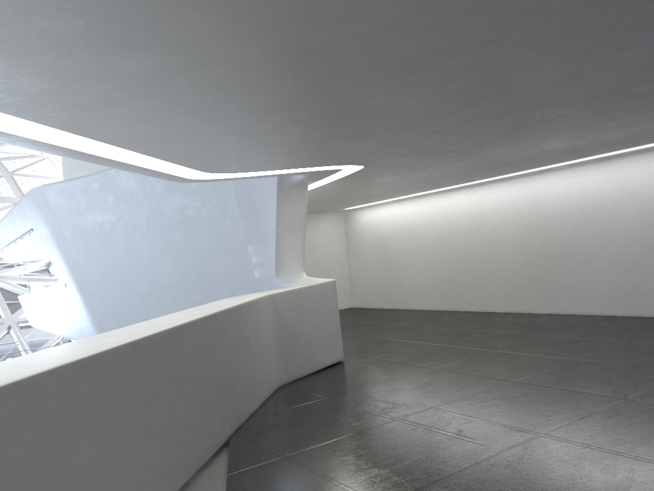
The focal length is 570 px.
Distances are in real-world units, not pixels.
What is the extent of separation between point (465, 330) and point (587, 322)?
2819 mm

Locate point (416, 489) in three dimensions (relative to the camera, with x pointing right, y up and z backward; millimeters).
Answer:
(844, -2291, -5326)

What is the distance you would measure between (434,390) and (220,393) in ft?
11.1

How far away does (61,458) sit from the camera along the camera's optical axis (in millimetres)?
4186

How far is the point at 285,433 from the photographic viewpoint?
7.45 meters

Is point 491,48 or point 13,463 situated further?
point 491,48

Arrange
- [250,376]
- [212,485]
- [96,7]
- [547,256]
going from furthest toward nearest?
[547,256] > [250,376] > [212,485] > [96,7]

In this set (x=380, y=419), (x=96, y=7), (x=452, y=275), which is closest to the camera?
(x=96, y=7)

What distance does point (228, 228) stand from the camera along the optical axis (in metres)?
16.1

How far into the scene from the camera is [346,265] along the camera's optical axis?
2255 centimetres

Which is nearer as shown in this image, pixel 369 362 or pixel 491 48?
pixel 491 48

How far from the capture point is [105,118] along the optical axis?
5.31 m

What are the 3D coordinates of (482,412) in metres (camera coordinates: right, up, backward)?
(2.04, -2.19, -7.42)

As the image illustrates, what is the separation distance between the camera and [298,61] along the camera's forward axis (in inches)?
177

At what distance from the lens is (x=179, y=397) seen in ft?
20.3

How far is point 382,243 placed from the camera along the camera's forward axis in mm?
20792

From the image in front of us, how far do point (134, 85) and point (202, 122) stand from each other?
4.57 feet

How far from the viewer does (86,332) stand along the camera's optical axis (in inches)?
820

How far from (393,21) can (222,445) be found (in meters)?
5.83

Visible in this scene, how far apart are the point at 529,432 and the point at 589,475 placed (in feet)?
4.24

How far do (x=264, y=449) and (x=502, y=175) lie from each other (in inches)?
425

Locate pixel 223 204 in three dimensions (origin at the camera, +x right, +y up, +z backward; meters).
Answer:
(-2.97, 1.18, -16.19)

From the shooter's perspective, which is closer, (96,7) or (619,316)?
(96,7)
